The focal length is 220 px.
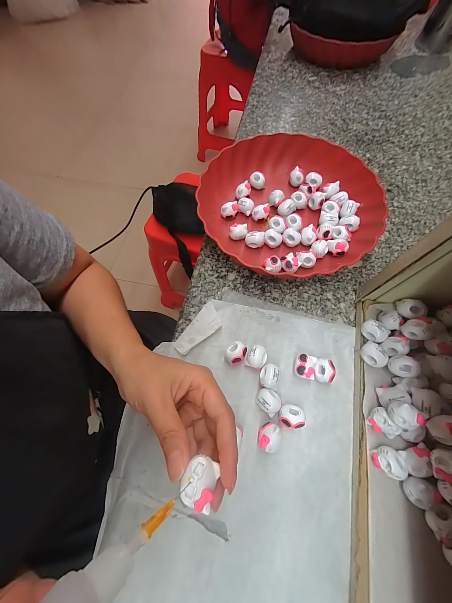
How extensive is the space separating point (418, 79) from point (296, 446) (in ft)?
2.522

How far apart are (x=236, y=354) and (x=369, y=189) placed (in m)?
0.289

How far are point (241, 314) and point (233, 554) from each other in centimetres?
22.2

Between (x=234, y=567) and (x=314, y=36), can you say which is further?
(x=314, y=36)

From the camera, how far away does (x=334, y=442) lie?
228 mm

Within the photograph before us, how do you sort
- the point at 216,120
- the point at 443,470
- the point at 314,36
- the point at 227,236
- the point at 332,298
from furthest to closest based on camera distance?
the point at 216,120 → the point at 314,36 → the point at 227,236 → the point at 332,298 → the point at 443,470

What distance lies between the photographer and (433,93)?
0.466 meters

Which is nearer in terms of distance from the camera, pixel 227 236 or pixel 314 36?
pixel 227 236

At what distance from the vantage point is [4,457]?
15.4 centimetres

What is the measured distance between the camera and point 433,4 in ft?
1.759

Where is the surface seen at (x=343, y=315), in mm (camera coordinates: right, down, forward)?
(149, 17, 284)

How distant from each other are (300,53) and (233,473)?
0.795 metres

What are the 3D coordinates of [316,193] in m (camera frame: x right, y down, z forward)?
(0.133, -0.158, 0.328)

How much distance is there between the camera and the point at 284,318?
0.886ft

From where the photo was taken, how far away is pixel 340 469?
219mm

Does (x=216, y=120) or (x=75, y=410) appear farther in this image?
(x=216, y=120)

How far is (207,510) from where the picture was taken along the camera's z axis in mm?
128

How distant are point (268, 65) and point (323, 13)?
0.126 meters

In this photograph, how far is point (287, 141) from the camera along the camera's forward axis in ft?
1.145

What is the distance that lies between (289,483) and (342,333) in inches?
6.48

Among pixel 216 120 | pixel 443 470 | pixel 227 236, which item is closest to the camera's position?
pixel 443 470

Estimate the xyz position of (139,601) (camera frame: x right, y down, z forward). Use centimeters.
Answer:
(-7.2, 24.9, 18.7)

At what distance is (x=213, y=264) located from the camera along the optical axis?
1.036 feet
